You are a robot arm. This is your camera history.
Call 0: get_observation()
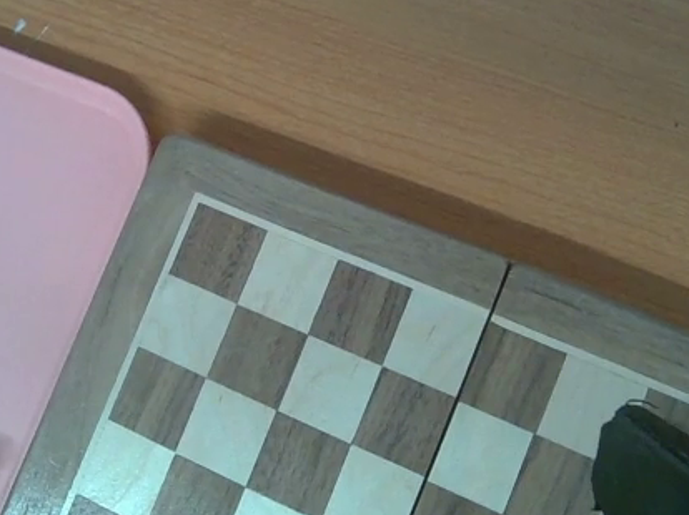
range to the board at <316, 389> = 0.248 m
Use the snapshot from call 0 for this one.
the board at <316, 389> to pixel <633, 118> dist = 0.168 m
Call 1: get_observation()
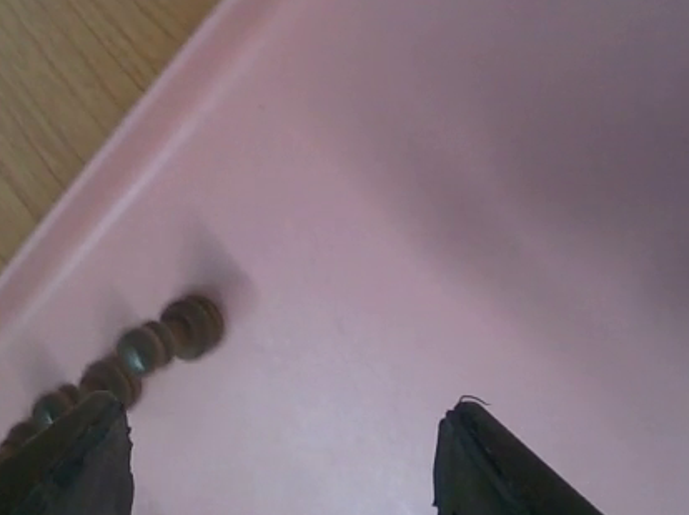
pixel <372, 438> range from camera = 0.150 m
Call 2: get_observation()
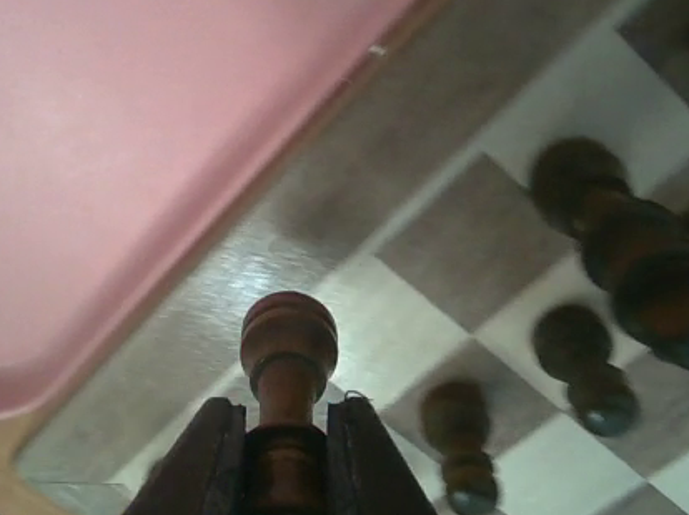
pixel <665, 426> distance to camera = 0.159 m
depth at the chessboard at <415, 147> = 0.127 m
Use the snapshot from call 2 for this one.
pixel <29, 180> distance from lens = 0.151 m
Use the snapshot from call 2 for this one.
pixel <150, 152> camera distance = 0.148 m
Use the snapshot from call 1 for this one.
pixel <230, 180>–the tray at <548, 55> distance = 0.074 m
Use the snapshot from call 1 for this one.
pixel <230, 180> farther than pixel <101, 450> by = 0.073 m
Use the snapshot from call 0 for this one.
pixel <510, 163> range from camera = 0.274 m
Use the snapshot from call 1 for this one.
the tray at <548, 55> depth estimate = 0.126 m
